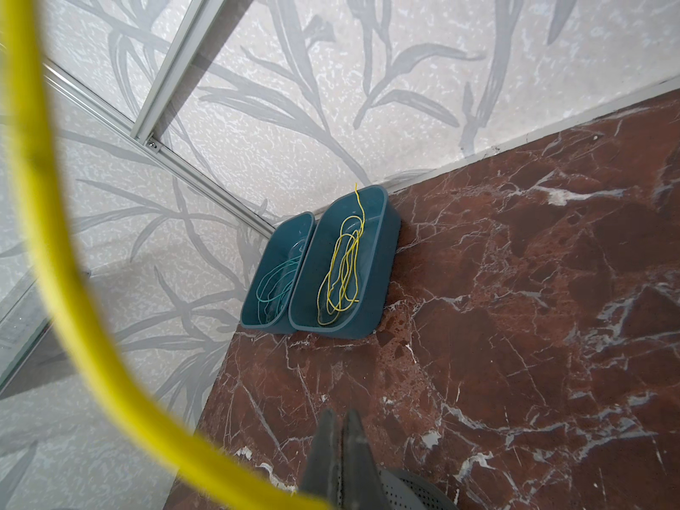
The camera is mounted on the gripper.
[request] What's the front-to-back distance from the spot at (337,64) to the spot at (261,387), relative to the camera in m?
[reply] 0.109 m
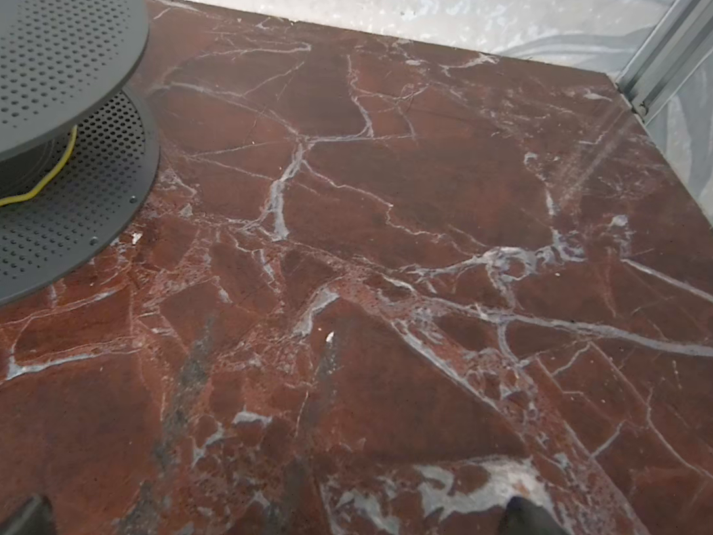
[request] What's the front-to-back distance from the spot at (252,417) to the spot at (612,178), relative to the camera in m?
[reply] 0.165 m
